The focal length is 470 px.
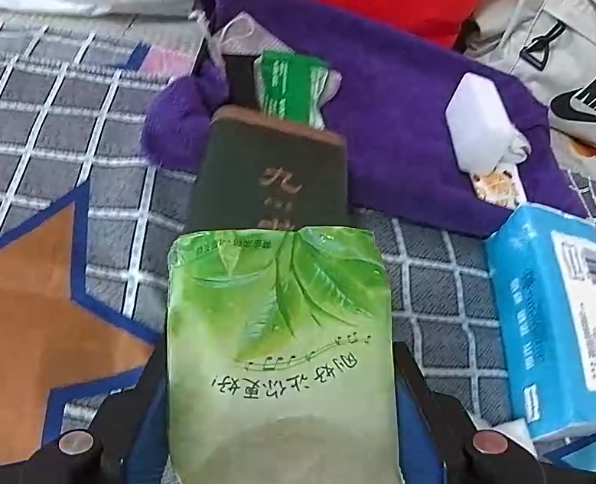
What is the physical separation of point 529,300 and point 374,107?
20.6cm

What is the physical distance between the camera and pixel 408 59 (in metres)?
0.434

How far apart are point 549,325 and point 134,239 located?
0.833ft

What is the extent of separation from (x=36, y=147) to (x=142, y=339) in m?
0.148

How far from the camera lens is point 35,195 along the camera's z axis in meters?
0.250

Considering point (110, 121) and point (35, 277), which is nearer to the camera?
point (35, 277)

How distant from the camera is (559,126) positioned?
0.499 metres

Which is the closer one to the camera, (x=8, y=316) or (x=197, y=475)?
(x=197, y=475)

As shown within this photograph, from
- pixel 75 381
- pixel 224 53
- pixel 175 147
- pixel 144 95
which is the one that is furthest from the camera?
pixel 224 53

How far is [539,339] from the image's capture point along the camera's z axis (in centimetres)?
26.6

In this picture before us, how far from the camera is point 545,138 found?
0.414 meters

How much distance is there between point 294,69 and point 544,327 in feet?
0.870

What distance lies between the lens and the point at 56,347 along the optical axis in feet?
0.689

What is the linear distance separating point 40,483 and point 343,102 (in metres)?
0.362

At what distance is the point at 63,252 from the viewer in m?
0.237

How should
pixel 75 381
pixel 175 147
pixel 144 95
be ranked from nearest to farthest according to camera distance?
pixel 75 381, pixel 175 147, pixel 144 95

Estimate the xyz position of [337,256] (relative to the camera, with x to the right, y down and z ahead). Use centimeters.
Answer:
(1.0, 0.4, 11.6)

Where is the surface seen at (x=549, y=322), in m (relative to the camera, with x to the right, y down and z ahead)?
(0.157, 0.050, 0.260)

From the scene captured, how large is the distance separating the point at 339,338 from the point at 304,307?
0.035 ft

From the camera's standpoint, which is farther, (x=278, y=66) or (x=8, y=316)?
(x=278, y=66)

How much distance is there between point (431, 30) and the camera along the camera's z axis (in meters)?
0.429

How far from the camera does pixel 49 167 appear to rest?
263mm

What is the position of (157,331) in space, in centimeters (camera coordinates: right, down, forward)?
(-7.2, 4.7, 23.3)
